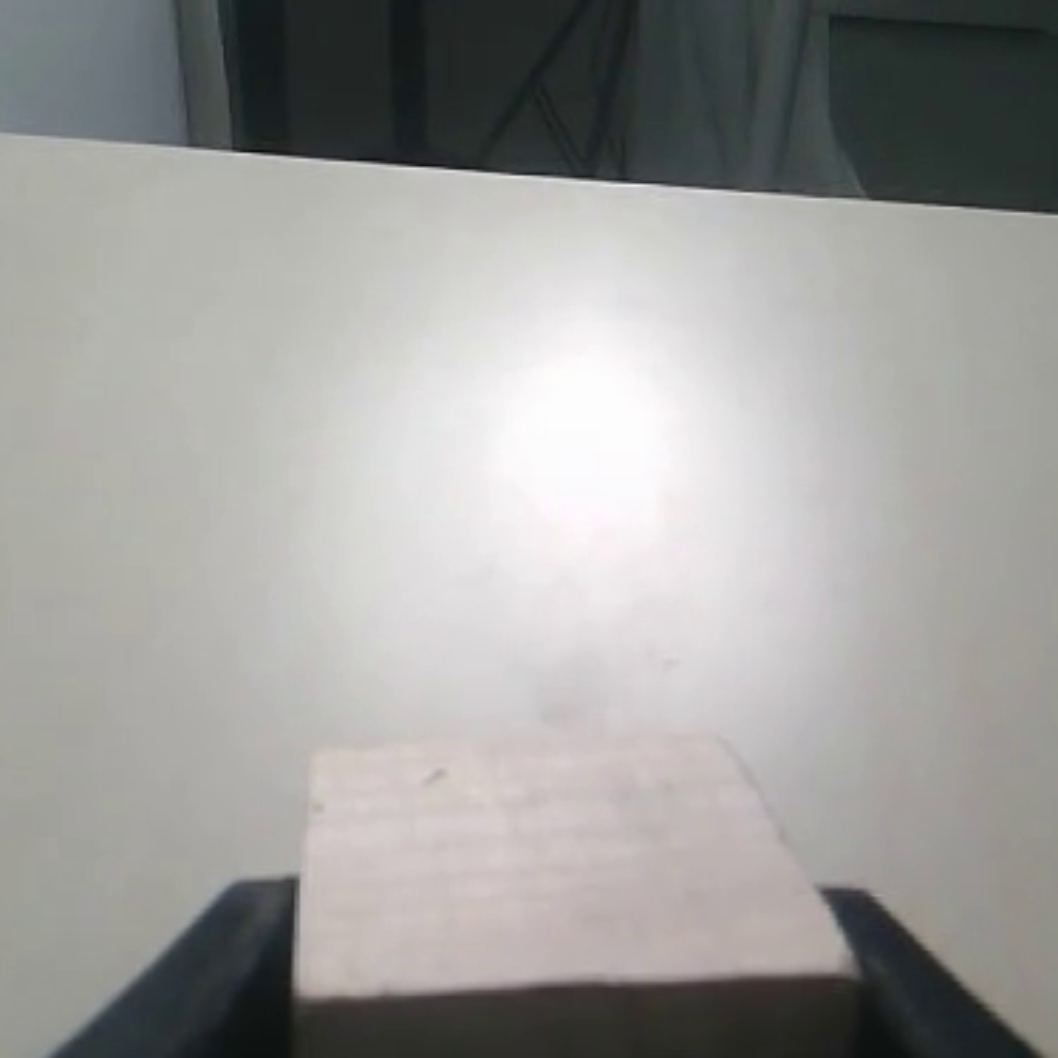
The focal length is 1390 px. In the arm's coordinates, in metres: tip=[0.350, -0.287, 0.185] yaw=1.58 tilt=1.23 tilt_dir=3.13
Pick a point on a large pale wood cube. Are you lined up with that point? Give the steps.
Large pale wood cube: at (575, 977)
Spot straight below the gripper: (568, 987)
Offset right in the image ~ -0.001 m
Offset up in the image ~ -0.013 m
Image right, in the arm's axes = (cos(yaw), sin(yaw)) = (cos(1.58), sin(1.58)) = (-0.009, 1.000)
Image up, in the arm's axes = (-sin(yaw), cos(yaw)) = (-1.000, -0.009)
Move = offset right * image right + offset up * image up = -0.001 * (-0.009, 1.000) + (-0.013) * (-1.000, -0.009) = (0.013, -0.001) m
New position = tip + move = (0.350, -0.287) + (0.013, -0.001) = (0.363, -0.288) m
Length of the move = sqrt(0.013**2 + (-0.001)**2) = 0.013 m
Lined up (within 0.02 m)? 0.013 < 0.02, so yes
